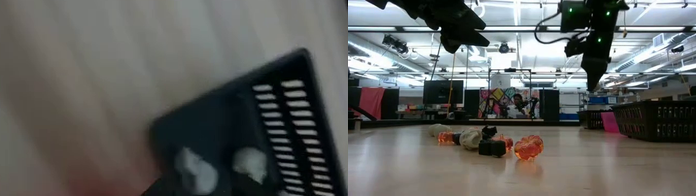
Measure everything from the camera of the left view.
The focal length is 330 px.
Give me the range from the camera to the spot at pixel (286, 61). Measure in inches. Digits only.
8.1
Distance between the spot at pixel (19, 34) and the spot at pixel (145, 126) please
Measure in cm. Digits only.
9.1
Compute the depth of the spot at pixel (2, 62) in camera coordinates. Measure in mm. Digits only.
183
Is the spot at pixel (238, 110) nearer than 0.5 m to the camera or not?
yes
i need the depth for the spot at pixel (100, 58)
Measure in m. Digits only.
0.206
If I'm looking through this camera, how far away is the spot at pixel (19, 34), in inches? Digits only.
7.4
